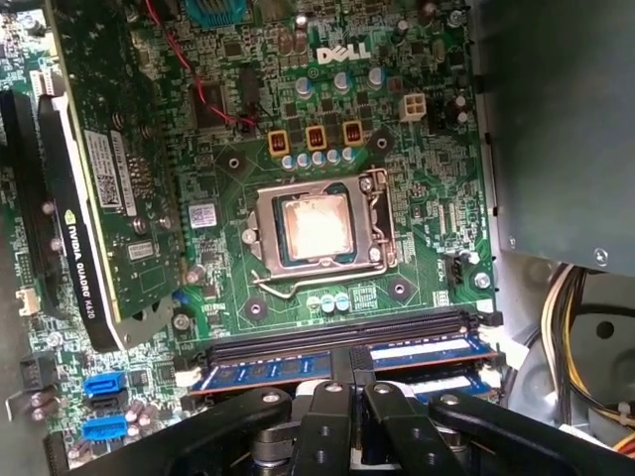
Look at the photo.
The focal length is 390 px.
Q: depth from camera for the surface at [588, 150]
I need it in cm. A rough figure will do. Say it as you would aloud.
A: Fourteen centimetres
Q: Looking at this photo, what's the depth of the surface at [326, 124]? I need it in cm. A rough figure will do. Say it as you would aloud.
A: Twenty centimetres
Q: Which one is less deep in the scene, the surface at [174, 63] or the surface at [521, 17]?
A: The surface at [521, 17]
